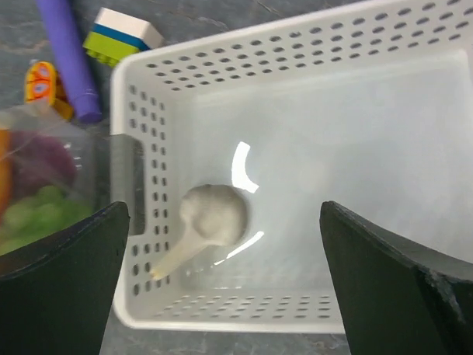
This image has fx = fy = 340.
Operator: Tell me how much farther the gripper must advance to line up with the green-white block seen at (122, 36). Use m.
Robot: The green-white block seen at (122, 36): 0.241 m.
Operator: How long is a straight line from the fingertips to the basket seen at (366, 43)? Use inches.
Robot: Distance is 7.6 in.
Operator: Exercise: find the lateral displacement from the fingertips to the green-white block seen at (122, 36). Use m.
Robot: That's 0.106 m to the left.
